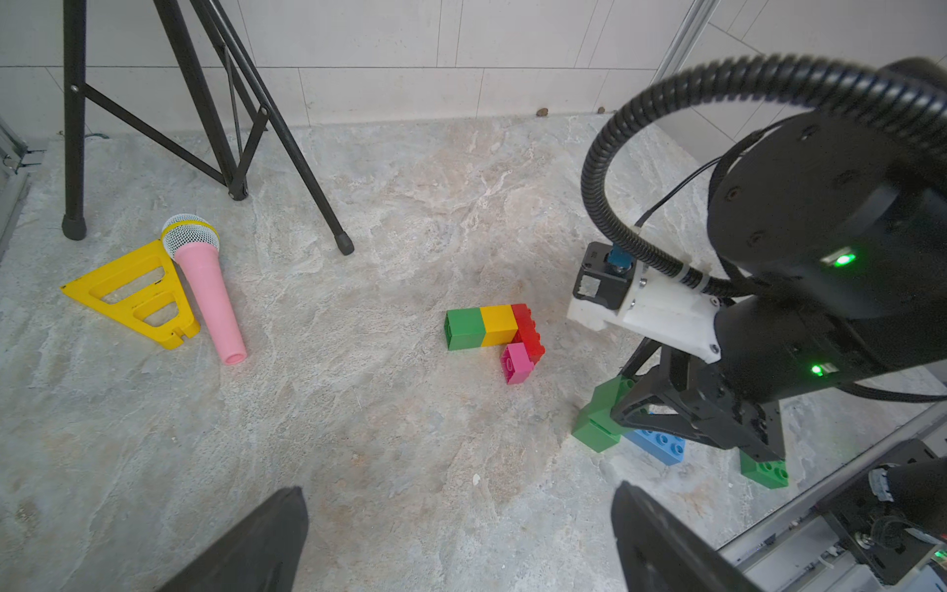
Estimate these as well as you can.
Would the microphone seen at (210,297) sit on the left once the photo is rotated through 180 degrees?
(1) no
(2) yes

(1) no

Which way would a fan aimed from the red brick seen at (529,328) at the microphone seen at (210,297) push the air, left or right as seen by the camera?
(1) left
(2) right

(1) left

